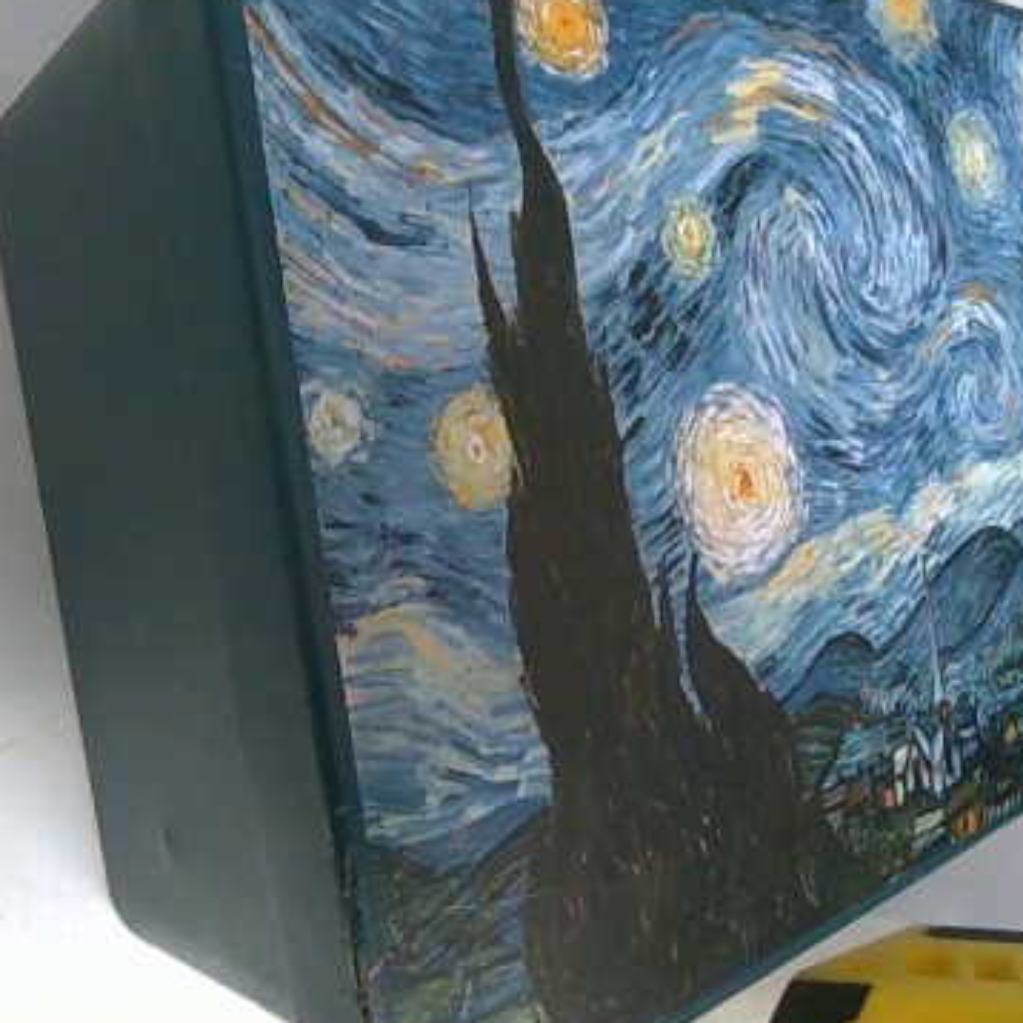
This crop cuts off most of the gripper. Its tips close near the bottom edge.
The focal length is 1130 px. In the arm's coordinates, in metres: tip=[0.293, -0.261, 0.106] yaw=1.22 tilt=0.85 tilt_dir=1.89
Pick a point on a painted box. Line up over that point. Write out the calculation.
Painted box: pixel (567, 327)
Where the gripper would land: (405, 976)
Offset right in the image ≈ 0.019 m
Offset up in the image ≈ 0.064 m
Image right, in the arm's axes = (cos(yaw), sin(yaw)) = (cos(1.22), sin(1.22)) = (0.344, 0.939)
Image up, in the arm's axes = (-sin(yaw), cos(yaw)) = (-0.939, 0.344)
Move = offset right * image right + offset up * image up = 0.019 * (0.344, 0.939) + 0.064 * (-0.939, 0.344) = (-0.054, 0.040) m
Goal = tip + move = (0.293, -0.261) + (-0.054, 0.040) = (0.239, -0.221) m
Distance to move = sqrt((-0.054)^2 + 0.040^2) = 0.067 m
Lined up already (within 0.02 m)? 0.067 >= 0.02, so no
